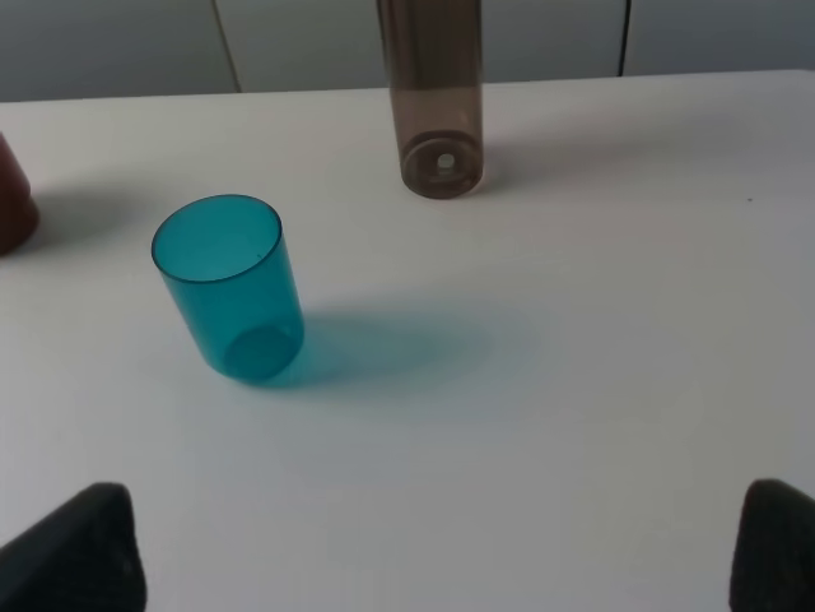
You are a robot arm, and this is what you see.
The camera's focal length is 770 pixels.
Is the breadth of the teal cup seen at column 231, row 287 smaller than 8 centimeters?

yes

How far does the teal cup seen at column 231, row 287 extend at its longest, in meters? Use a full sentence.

Measured end to end, the teal cup seen at column 231, row 287 is approximately 0.106 meters.

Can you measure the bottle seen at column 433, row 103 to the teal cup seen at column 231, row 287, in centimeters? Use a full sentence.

The 3D distance between the bottle seen at column 433, row 103 and the teal cup seen at column 231, row 287 comes to 19.0 centimeters.

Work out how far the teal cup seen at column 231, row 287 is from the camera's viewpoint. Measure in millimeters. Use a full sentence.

In this image, the depth of the teal cup seen at column 231, row 287 is roughly 392 millimeters.

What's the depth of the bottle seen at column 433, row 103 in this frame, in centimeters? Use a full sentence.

The estimated depth of the bottle seen at column 433, row 103 from the camera is 49.5 centimeters.

